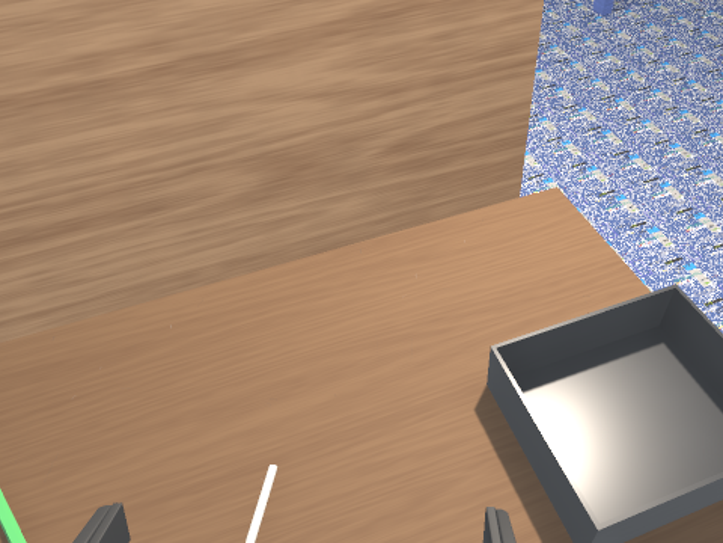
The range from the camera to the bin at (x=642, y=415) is 17.1 in.
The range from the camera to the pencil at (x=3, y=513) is 17.1 in.
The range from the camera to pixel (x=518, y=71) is 24.8 in.
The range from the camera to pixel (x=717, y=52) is 87.5 in.
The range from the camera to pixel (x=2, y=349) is 21.7 in.
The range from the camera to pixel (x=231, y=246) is 26.7 in.
